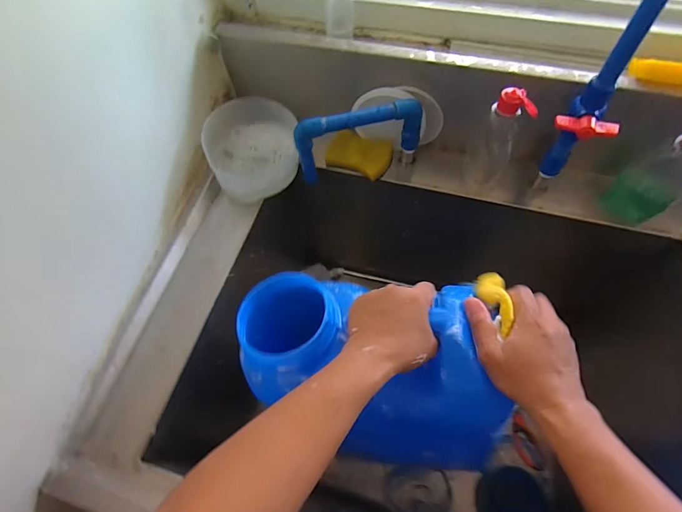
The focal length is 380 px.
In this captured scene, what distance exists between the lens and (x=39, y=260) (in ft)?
1.153

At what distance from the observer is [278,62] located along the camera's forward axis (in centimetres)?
54.2

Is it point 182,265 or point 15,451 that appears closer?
point 15,451

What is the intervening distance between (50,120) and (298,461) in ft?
1.325

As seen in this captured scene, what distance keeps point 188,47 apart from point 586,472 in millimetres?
681

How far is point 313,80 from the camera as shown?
56.8 centimetres

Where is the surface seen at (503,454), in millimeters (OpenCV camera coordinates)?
(321, 392, 743)

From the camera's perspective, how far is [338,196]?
900 millimetres

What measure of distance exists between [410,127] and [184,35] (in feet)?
1.141

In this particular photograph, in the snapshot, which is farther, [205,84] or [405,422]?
[205,84]

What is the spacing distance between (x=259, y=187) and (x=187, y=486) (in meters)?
0.399

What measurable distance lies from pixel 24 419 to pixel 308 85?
1.750 ft

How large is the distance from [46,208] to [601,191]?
0.717 meters

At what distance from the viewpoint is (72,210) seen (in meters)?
0.400

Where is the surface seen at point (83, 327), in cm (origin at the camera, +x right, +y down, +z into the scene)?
(-29.2, 8.1, 42.7)

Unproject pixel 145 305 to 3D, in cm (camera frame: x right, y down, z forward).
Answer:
(-26.0, 6.6, 50.2)

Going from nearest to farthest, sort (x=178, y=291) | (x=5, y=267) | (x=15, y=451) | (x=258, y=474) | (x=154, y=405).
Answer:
(x=258, y=474), (x=5, y=267), (x=15, y=451), (x=154, y=405), (x=178, y=291)

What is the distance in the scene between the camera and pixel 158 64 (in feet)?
1.693

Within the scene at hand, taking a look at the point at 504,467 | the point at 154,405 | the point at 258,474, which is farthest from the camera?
the point at 504,467

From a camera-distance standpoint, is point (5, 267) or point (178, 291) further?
point (178, 291)

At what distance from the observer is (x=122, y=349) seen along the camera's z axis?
475 mm

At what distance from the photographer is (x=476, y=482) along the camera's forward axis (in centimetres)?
73.7

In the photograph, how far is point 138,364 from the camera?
1.549 feet
